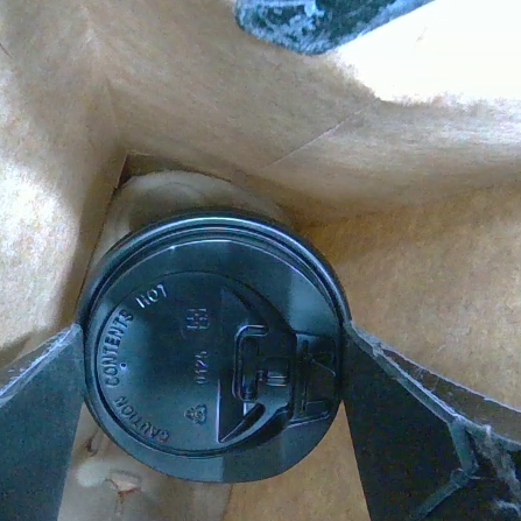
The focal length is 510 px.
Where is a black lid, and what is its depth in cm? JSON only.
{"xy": [215, 315], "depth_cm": 14.4}
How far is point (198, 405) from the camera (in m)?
0.150
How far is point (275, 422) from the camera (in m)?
0.151
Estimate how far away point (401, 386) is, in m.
0.098
